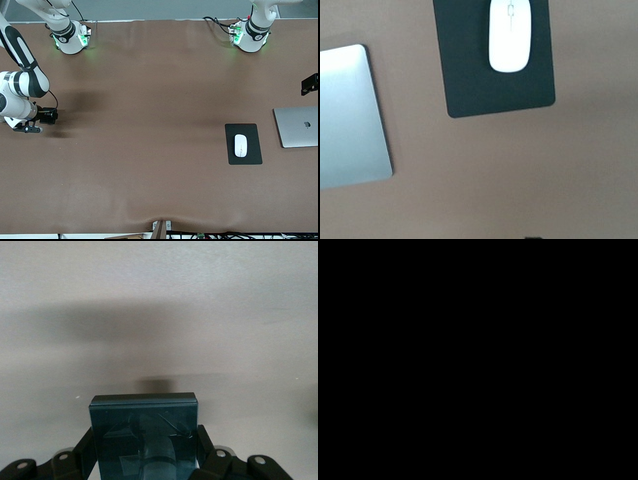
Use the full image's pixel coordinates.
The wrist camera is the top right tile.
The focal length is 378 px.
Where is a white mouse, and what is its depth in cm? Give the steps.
Location: (511, 32)
Opposite edges: (489, 31), (530, 31)
Size in the image = 530 - 489 = 41 px
Actual size ≈ 5.7 cm
Distance = focal length · actual size / size in the image = 378 · 5.7 / 41 = 52.6 cm
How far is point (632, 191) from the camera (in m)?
0.602
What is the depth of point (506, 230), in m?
0.624
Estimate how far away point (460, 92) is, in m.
0.574
